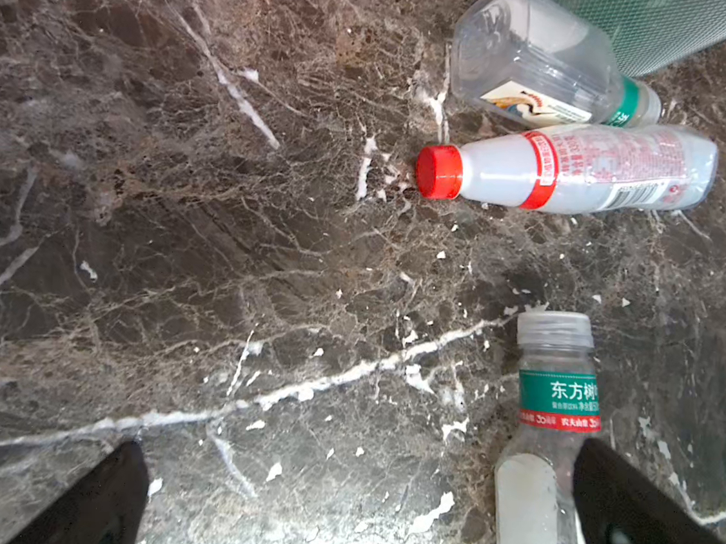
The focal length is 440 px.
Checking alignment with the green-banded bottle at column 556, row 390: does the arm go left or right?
Right
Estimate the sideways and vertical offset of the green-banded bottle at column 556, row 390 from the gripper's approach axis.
0.110 m to the right / 0.095 m down
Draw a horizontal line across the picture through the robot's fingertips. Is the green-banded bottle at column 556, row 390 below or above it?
Above
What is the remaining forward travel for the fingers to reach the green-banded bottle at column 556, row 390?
0.106 m
